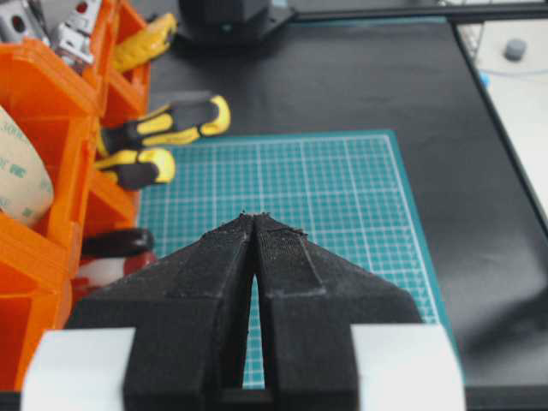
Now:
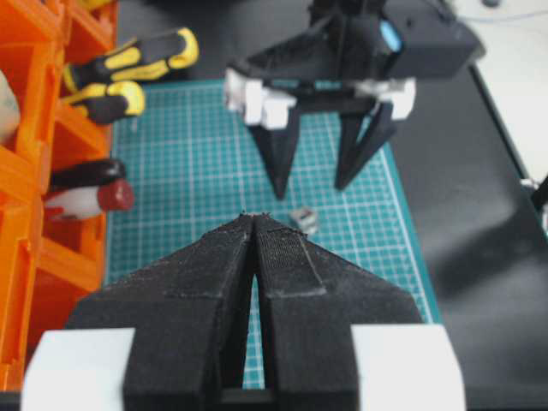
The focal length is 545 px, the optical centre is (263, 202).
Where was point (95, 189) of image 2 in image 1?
[122, 261]
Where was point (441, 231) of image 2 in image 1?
[470, 303]
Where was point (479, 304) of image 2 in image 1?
[511, 383]
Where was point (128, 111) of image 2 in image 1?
[157, 179]
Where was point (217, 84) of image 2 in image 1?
[242, 141]
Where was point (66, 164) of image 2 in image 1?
[94, 233]
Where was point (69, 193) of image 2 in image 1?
[96, 263]
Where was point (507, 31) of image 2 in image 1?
[528, 85]
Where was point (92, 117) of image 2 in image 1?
[121, 184]
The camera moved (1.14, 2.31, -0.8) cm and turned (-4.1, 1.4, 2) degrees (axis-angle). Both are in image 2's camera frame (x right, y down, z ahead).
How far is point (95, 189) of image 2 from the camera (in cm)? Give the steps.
In image 1: (122, 261)
Lens distortion: small
Corrected for the turn = (122, 261) rotated by (4.1, -1.4, -2) degrees = (110, 227)
Parallax in y = 227 − 189 = 38 px
Pixels from centre = 227 − 202 = 25 px
Depth = (focal length × move down − pixels from centre × move ahead) ÷ parallax = (545 × 2.31 − 25 × (-0.8)) ÷ 38 = (1258.95 − (-20)) ÷ 38 = 1278.95 ÷ 38 = 33.7 cm
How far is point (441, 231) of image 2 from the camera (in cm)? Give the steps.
In image 1: (470, 303)
Lens distortion: small
Corrected for the turn = (470, 303) rotated by (4.1, -1.4, -2) degrees = (456, 256)
Parallax in y = 256 − 231 = 25 px
Pixels from centre = 256 − 202 = 54 px
Depth = (focal length × move down − pixels from centre × move ahead) ÷ parallax = (545 × 2.31 − 54 × (-0.8)) ÷ 25 = (1258.95 − (-43.2)) ÷ 25 = 1302.15 ÷ 25 = 52.1 cm
